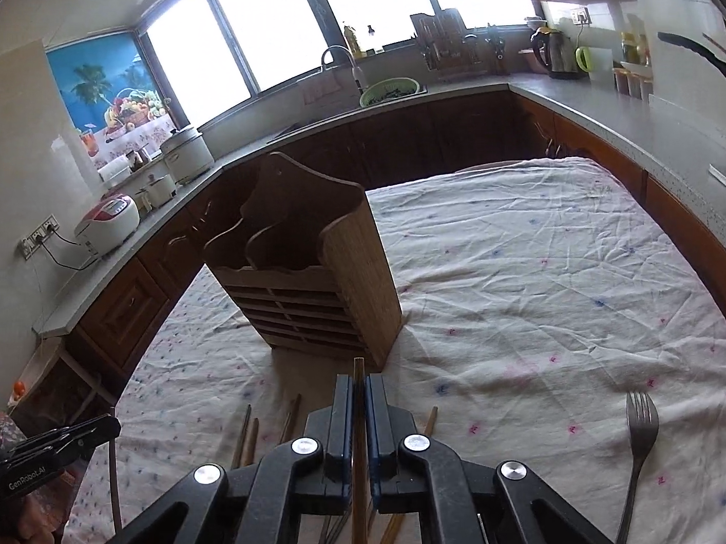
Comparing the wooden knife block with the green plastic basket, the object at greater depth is the green plastic basket.
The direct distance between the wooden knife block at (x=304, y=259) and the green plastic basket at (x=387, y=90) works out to 1502 mm.
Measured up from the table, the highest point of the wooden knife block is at 163 mm.
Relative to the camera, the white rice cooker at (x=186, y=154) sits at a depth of 1441 mm.
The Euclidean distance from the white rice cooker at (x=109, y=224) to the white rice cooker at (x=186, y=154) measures 682 mm.
